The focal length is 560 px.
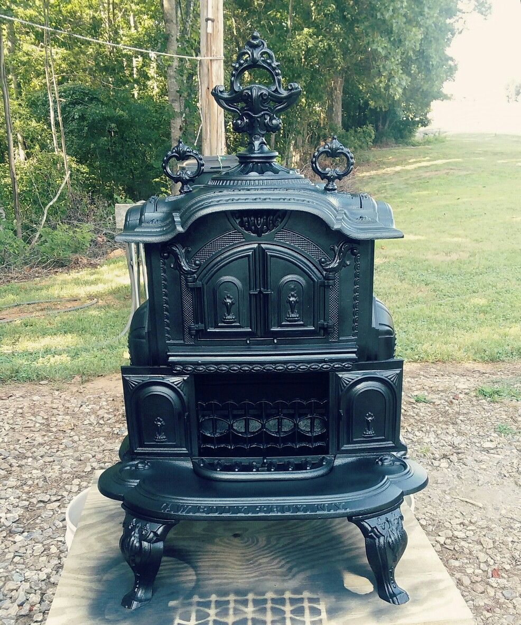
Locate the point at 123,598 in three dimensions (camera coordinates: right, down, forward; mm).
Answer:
(-446, 934, 1838)

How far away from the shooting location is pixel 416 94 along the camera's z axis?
666 inches

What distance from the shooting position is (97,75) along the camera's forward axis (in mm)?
11984

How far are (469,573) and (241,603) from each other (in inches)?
40.5

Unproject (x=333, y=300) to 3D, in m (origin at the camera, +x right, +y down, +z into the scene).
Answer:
(0.25, -0.04, 1.90)

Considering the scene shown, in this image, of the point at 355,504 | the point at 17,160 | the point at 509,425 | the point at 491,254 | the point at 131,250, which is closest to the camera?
the point at 355,504

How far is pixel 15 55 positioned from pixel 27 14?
33.0 inches

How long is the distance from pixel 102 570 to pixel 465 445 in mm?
2152

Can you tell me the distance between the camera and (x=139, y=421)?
1.99 metres

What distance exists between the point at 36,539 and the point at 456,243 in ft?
23.6

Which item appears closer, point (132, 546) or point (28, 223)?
point (132, 546)

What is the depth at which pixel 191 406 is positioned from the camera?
1992mm

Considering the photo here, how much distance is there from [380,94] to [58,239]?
10.5m

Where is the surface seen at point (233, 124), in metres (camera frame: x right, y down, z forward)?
(-0.09, -0.64, 1.92)

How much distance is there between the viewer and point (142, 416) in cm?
199

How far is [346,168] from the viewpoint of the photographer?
6.29 ft

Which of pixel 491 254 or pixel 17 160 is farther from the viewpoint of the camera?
pixel 17 160

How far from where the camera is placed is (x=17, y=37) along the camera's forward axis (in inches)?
464

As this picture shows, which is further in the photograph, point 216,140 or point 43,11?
point 43,11

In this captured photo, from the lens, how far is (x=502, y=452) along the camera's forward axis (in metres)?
3.16

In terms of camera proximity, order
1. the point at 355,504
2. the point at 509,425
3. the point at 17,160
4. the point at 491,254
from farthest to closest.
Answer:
the point at 17,160 → the point at 491,254 → the point at 509,425 → the point at 355,504

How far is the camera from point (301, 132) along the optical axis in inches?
583

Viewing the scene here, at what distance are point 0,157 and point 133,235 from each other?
10901mm
